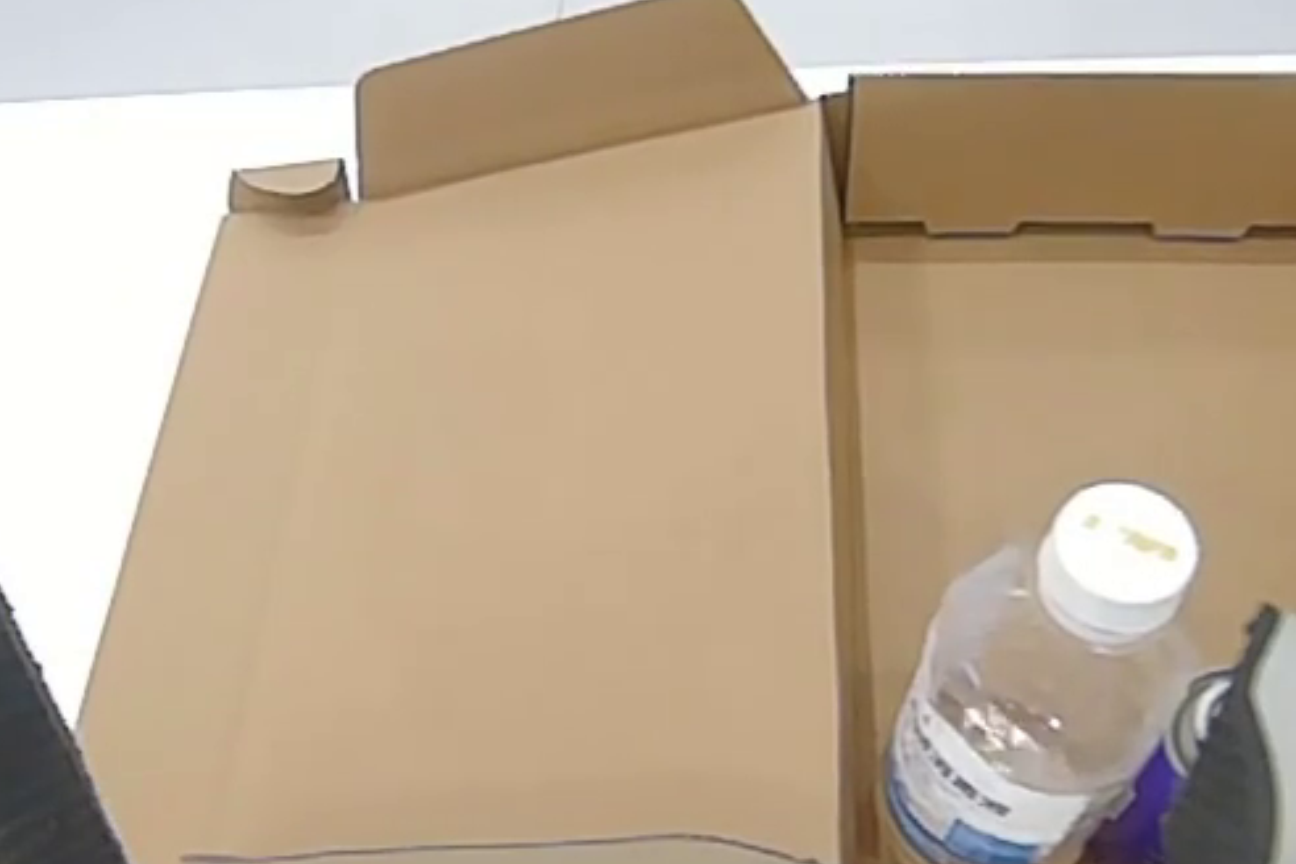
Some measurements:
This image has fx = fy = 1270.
**Does dragging the white cap @ (1123, 546) rightward take it away from the middle of the image?**
yes

**Suppose the image is mirrored across its horizontal midline. Is the white cap @ (1123, 546) then left or right of centre?**
right

**With the white cap @ (1123, 546) in the right hand and the bottle @ (1052, 673) in the left, each pinched across its width, which hand has the smaller gap between its fingers, right arm or left arm?**
right arm

